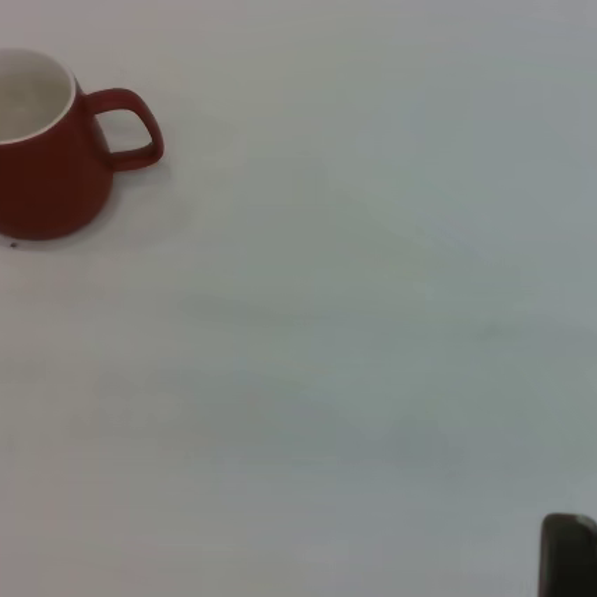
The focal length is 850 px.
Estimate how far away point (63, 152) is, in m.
0.49
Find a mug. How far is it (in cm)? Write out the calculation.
Pixel: (49, 166)
Edges: (71, 74), (71, 232)
Apparent size = 232 - 74 = 158 px
Physical size ≈ 9.9 cm
Depth = focal length × physical size / apparent size = 850 × 9.9 / 158 = 53.3 cm
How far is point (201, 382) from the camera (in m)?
0.51
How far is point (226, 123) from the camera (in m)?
0.61
